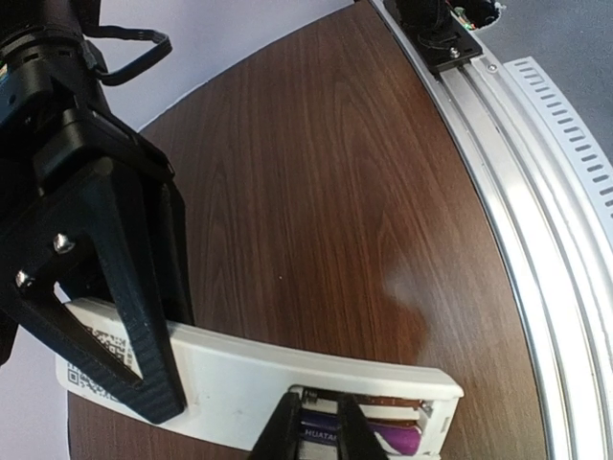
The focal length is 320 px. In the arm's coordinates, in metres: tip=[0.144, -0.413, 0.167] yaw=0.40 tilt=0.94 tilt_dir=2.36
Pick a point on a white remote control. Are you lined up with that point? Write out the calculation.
White remote control: pixel (240, 368)
Where the gripper would land if lowered straight down: (320, 406)
Offset right in the picture ~ -0.018 m
Offset up in the picture ~ 0.012 m
Picture right, in the arm's axes = (cos(yaw), sin(yaw)) = (cos(0.40), sin(0.40)) = (0.921, 0.389)
Picture up, in the arm's axes = (-sin(yaw), cos(yaw)) = (-0.389, 0.921)
Move = offset right * picture right + offset up * picture up = -0.018 * (0.921, 0.389) + 0.012 * (-0.389, 0.921) = (-0.021, 0.004) m
Target = tip + move = (0.144, -0.413) + (-0.021, 0.004) = (0.123, -0.409) m
Length of the move = sqrt((-0.021)**2 + 0.004**2) = 0.021 m
Lined up (within 0.02 m)? 0.021 >= 0.02, so no
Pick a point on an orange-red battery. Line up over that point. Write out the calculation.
Orange-red battery: pixel (383, 403)
Where the gripper would land if lowered straight down: (320, 406)
Offset right in the picture ~ 0.017 m
Offset up in the picture ~ 0.000 m
Picture right, in the arm's axes = (cos(yaw), sin(yaw)) = (cos(0.40), sin(0.40)) = (0.921, 0.389)
Picture up, in the arm's axes = (-sin(yaw), cos(yaw)) = (-0.389, 0.921)
Move = offset right * picture right + offset up * picture up = 0.017 * (0.921, 0.389) + 0.000 * (-0.389, 0.921) = (0.016, 0.007) m
Target = tip + move = (0.144, -0.413) + (0.016, 0.007) = (0.160, -0.406) m
Length of the move = sqrt(0.016**2 + 0.007**2) = 0.017 m
Lined up to begin with (within 0.02 m)? 0.017 < 0.02, so yes
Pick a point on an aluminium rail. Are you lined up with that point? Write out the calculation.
Aluminium rail: pixel (536, 192)
Where the gripper would land if lowered straight down: (320, 406)
Offset right in the picture ~ 0.124 m
Offset up in the picture ~ 0.140 m
Picture right, in the arm's axes = (cos(yaw), sin(yaw)) = (cos(0.40), sin(0.40)) = (0.921, 0.389)
Picture up, in the arm's axes = (-sin(yaw), cos(yaw)) = (-0.389, 0.921)
Move = offset right * picture right + offset up * picture up = 0.124 * (0.921, 0.389) + 0.140 * (-0.389, 0.921) = (0.060, 0.177) m
Target = tip + move = (0.144, -0.413) + (0.060, 0.177) = (0.204, -0.236) m
Length of the move = sqrt(0.060**2 + 0.177**2) = 0.187 m
Lined up (within 0.02 m)? 0.187 >= 0.02, so no
